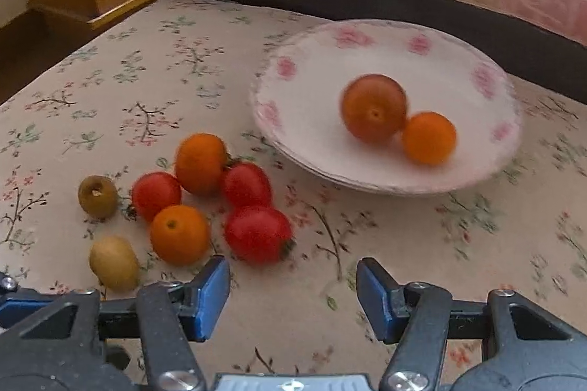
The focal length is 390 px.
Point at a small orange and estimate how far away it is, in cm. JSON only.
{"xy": [429, 137], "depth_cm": 21.8}
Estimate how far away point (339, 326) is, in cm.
17.9
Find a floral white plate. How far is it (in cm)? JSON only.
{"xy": [305, 84], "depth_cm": 28.7}
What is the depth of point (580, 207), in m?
0.21
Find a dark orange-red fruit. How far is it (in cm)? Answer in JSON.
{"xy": [374, 107], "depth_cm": 22.6}
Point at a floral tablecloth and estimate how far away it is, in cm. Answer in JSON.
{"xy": [551, 241], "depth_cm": 19.6}
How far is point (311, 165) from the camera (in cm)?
20.3
